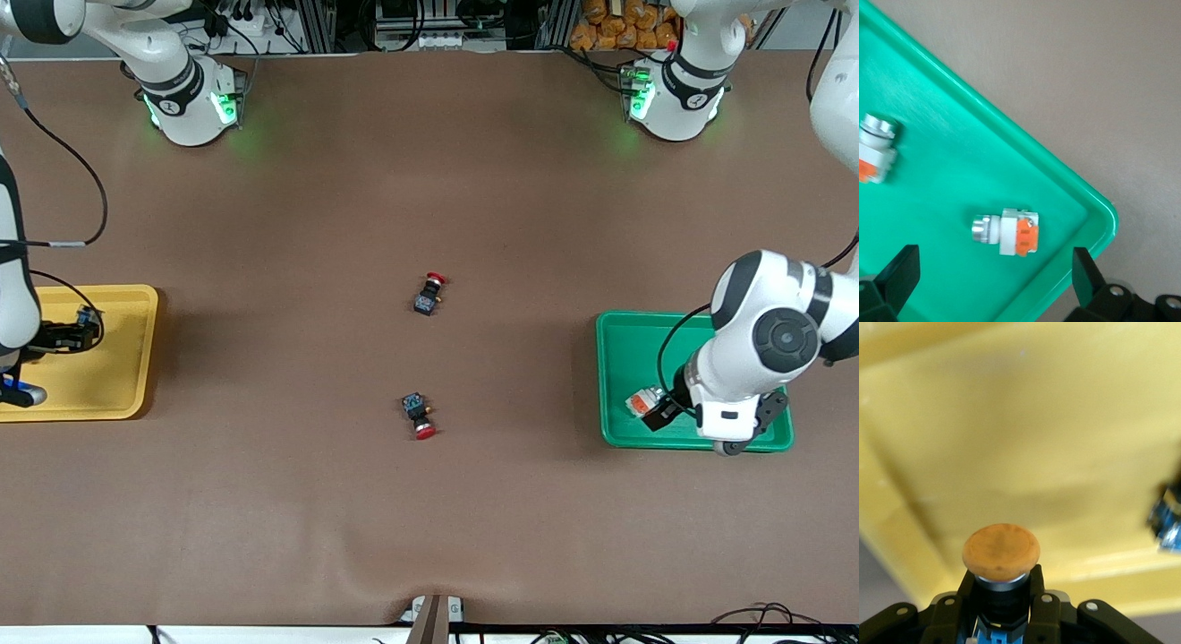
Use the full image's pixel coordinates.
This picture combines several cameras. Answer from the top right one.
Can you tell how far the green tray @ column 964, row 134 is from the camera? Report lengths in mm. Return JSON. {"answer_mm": 256}
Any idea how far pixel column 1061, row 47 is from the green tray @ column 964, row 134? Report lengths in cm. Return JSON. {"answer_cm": 12.4}
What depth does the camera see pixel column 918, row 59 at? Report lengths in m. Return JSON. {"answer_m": 0.232}
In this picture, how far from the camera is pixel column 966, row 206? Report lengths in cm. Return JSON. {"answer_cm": 26.8}
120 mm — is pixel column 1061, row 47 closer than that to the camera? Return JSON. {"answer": false}
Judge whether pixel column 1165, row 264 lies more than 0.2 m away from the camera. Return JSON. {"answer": true}
